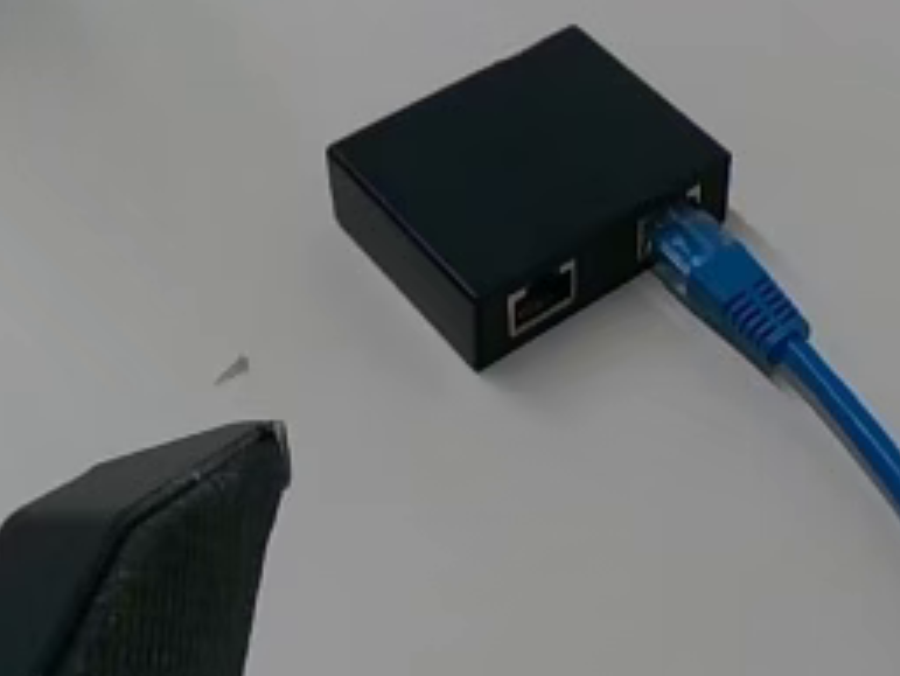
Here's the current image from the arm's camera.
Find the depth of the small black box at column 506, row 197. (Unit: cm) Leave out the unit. 22.5
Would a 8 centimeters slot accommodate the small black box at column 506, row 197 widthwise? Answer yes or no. Yes.
